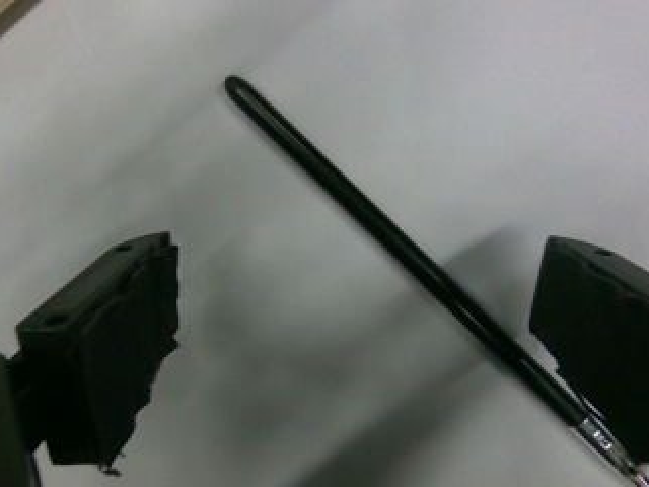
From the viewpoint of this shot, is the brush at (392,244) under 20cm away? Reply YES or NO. YES
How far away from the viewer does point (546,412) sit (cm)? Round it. roughly 10cm
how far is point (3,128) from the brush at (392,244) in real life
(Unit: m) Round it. roughly 0.10m
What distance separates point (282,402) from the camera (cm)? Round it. roughly 11cm
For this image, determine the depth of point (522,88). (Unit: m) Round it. roughly 0.10m
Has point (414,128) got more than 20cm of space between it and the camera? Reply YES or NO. NO
